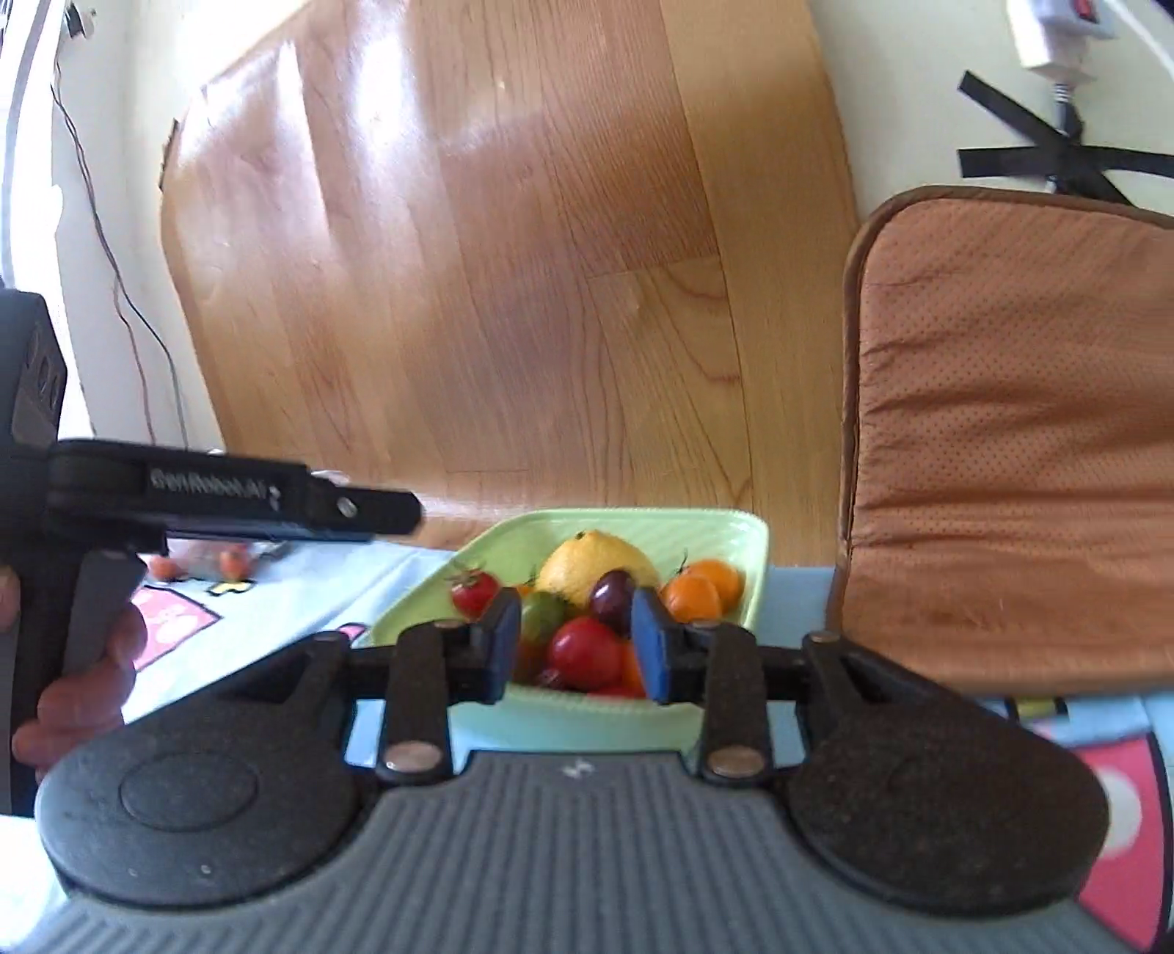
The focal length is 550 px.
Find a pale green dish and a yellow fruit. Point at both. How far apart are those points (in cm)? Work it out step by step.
Pale green dish: pixel (527, 720), depth ≈ 19.4 cm
Yellow fruit: pixel (572, 571), depth ≈ 26.8 cm
Offset in the image plane ≈ 4.9 cm
Depth offset = 26.8 - 19.4 = 7.4 cm
Distance = sqrt(offset in the image plane^2 + depth offset^2) = sqrt(4.9^2 + 7.4^2) = 8.9 cm
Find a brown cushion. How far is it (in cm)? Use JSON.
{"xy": [1009, 511], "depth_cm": 26.7}
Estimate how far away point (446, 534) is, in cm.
46.9
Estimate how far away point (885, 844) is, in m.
0.036
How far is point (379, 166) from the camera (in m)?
0.371
